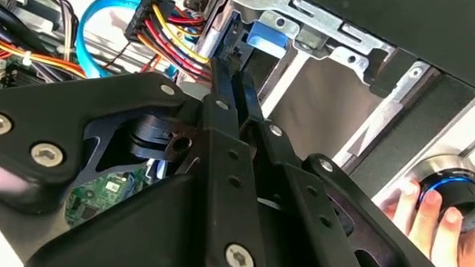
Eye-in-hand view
Operator: What does the blue carrier near 266,40 measure across?
Robot: About 10 millimeters.
Operator: What's the real length of the blue carrier near 266,40, longest dimension?
Robot: About 17 millimeters.
Operator: what depth is the blue carrier near 266,40 at
Robot: About 148 millimeters.
